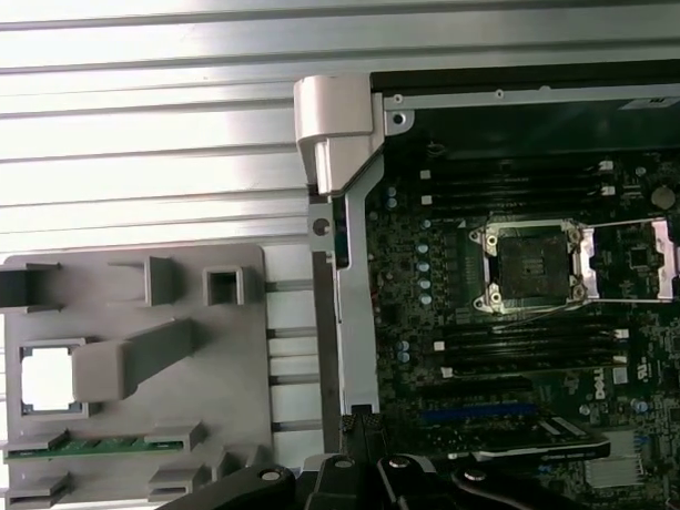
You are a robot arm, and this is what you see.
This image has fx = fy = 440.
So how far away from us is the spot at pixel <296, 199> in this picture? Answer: approx. 37.9cm
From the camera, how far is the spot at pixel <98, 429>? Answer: approx. 36.0cm
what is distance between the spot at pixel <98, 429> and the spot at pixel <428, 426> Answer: approx. 27.1cm
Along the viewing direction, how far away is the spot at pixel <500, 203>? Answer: approx. 36.2cm
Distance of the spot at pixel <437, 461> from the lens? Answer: approx. 29.2cm
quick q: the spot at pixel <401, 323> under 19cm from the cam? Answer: no
